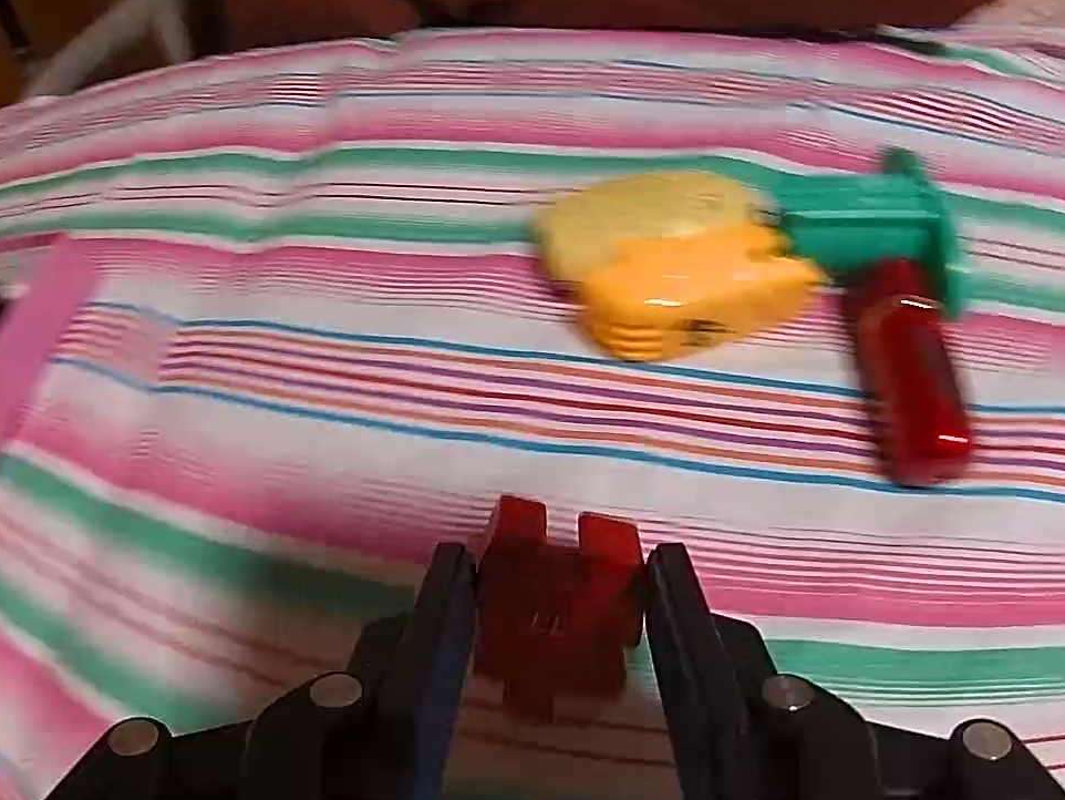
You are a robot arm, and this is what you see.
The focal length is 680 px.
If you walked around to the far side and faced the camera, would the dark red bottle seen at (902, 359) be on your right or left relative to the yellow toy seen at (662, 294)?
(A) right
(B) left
B
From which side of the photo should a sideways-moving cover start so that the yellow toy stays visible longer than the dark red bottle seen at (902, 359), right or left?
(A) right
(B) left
A
